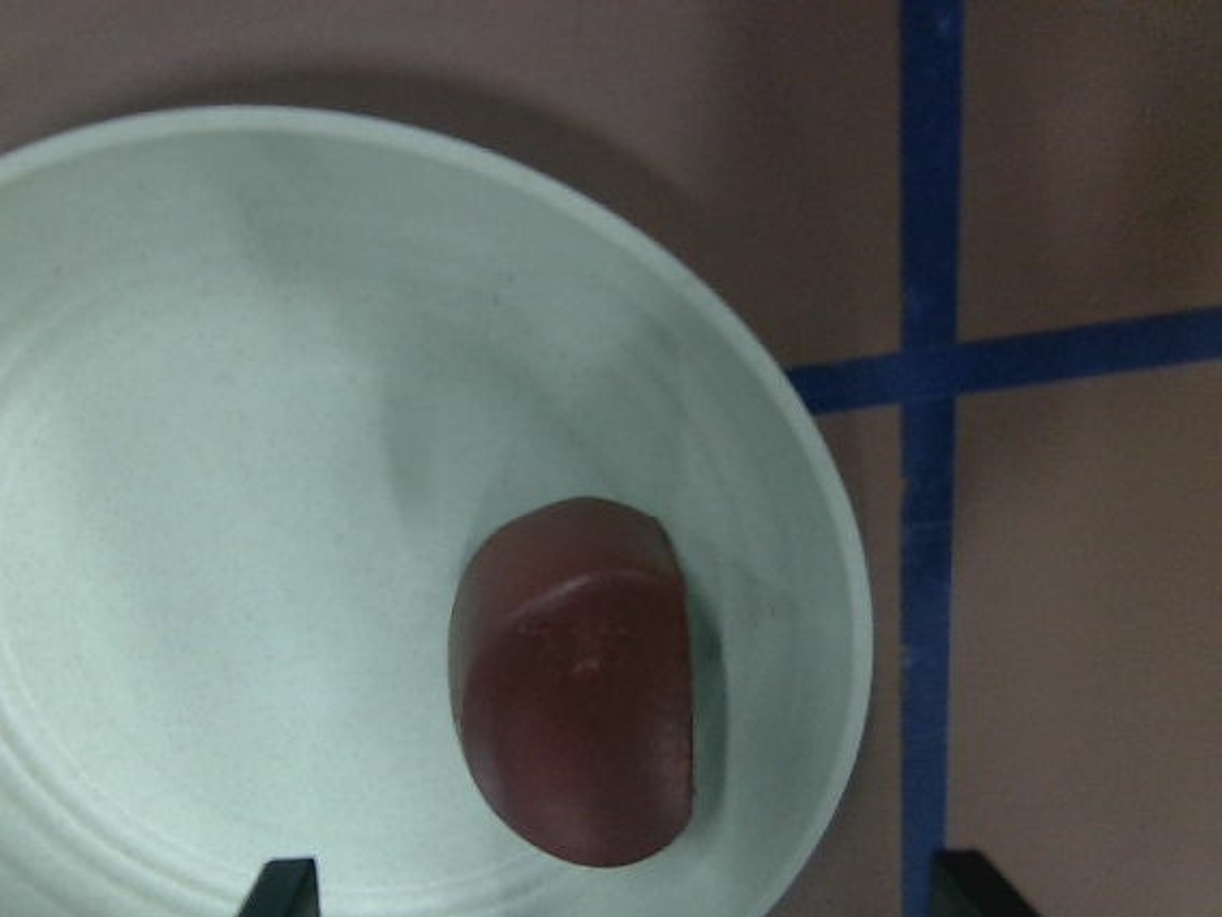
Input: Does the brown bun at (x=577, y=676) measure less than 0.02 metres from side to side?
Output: no
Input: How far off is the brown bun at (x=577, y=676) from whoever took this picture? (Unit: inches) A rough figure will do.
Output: Its depth is about 6 inches.
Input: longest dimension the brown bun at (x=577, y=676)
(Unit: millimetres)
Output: Looks like 65 millimetres.
